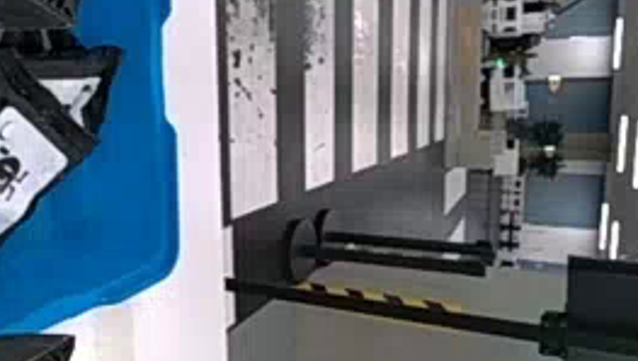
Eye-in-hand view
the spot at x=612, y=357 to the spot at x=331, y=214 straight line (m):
1.75
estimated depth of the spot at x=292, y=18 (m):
2.48
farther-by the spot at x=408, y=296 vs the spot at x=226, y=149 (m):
0.52
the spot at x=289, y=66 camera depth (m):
2.49
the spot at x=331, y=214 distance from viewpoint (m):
3.09
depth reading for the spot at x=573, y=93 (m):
11.43
